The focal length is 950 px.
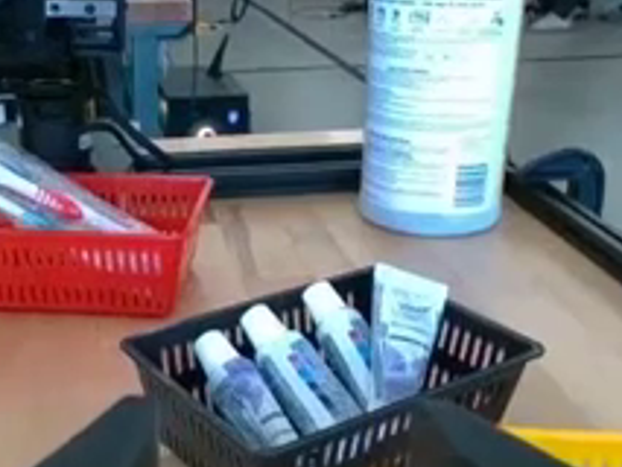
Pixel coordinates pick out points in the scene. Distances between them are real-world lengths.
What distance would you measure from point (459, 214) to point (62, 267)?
295mm

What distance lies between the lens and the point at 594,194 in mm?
786

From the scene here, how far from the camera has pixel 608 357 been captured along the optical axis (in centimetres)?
53.4

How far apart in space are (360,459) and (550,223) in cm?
39.7

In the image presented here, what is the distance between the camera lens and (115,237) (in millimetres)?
535

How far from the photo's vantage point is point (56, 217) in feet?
1.919

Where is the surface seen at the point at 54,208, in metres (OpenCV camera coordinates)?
(-0.162, -0.016, 0.584)

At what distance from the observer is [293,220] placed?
0.732m

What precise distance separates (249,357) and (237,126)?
7.284 feet

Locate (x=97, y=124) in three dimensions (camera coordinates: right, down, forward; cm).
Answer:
(-17.1, -8.7, 74.8)

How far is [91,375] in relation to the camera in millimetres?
495

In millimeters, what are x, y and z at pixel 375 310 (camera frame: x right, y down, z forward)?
(29, 37, 451)

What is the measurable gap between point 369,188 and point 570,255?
0.151m

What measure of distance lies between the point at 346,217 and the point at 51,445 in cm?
36.2

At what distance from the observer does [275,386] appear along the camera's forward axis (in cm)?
42.1

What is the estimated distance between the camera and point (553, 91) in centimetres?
461.5

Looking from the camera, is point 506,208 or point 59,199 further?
point 506,208

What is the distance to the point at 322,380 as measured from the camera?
42.3cm

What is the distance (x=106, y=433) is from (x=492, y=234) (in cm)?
63.6

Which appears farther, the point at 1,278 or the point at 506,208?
the point at 506,208
